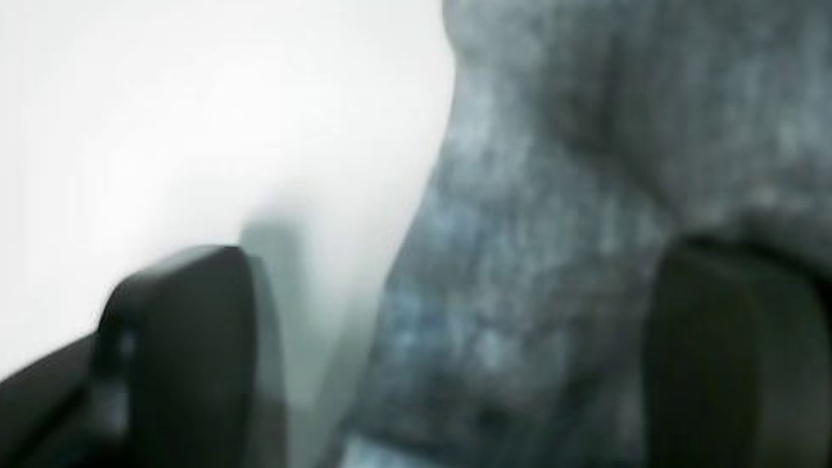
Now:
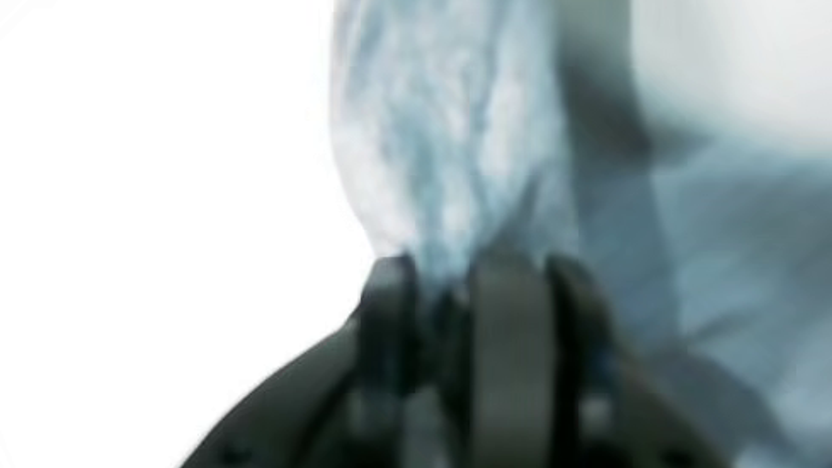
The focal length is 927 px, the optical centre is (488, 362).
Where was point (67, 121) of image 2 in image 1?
out of view
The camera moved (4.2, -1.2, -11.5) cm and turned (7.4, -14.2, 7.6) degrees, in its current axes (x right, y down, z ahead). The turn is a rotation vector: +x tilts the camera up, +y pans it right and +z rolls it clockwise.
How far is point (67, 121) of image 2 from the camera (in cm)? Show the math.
Match in image 1: out of view, so can't triangulate
Estimated depth ≈ 22.8 cm
